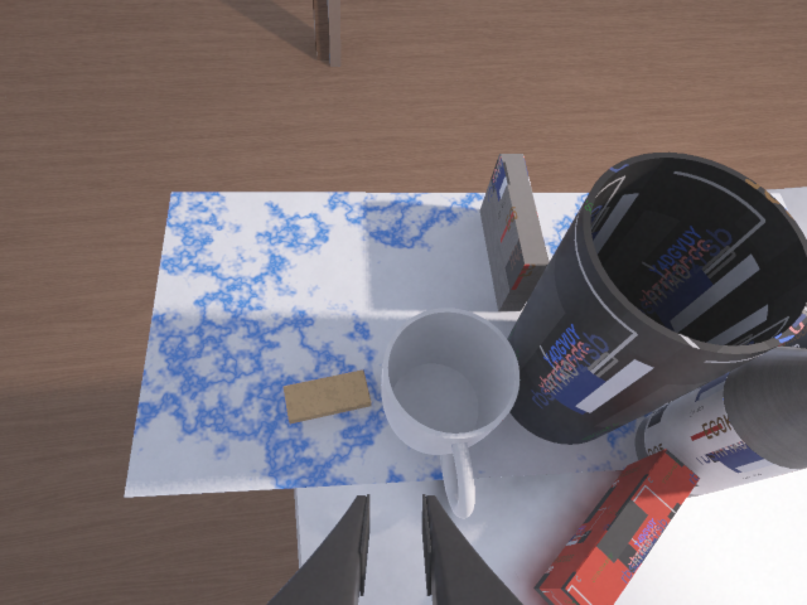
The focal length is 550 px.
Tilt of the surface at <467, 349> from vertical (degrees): 5
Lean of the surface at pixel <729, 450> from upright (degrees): 0
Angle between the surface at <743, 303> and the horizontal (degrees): 89
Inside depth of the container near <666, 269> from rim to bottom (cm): 19
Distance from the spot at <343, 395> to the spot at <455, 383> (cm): 9
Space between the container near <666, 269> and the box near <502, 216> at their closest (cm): 1
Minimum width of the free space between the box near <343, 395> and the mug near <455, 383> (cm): 1
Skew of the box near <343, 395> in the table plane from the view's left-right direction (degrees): 14
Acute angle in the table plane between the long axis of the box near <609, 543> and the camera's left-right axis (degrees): 45
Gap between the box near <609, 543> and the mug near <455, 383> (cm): 6
